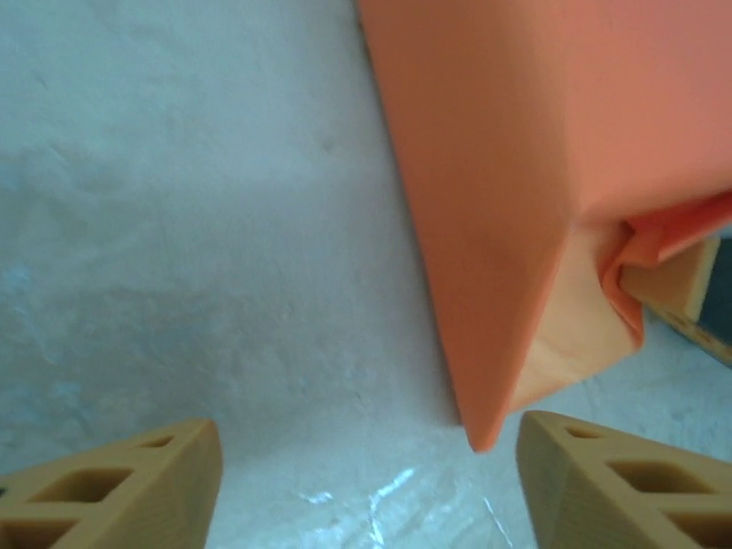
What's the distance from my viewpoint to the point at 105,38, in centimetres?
13.4
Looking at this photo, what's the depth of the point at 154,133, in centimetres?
13.6
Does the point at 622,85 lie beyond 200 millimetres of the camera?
No
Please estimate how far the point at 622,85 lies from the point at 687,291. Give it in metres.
0.104
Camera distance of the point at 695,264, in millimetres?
176
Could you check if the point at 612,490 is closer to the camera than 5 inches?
Yes
